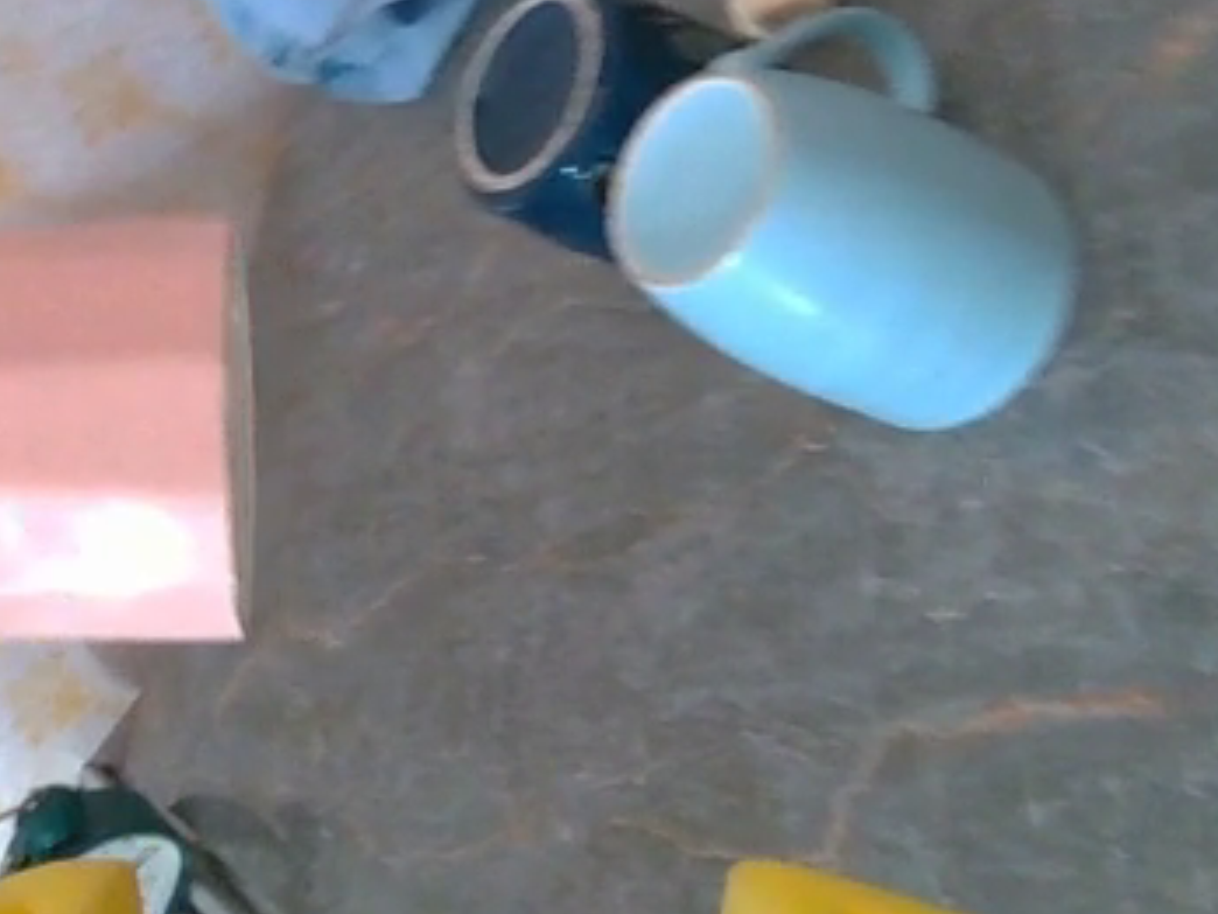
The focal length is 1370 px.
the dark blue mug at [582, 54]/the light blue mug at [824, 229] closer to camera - The light blue mug
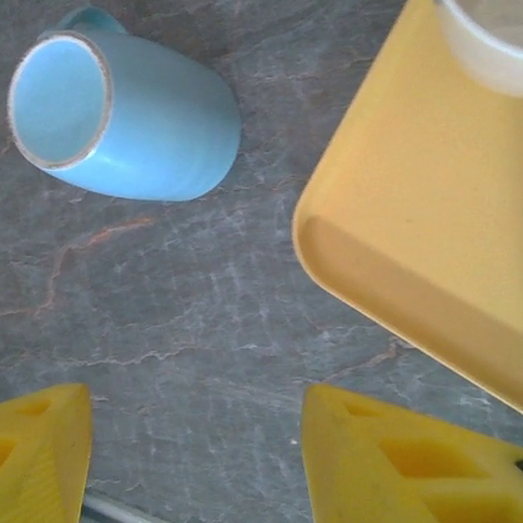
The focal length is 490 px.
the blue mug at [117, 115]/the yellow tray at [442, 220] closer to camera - The blue mug
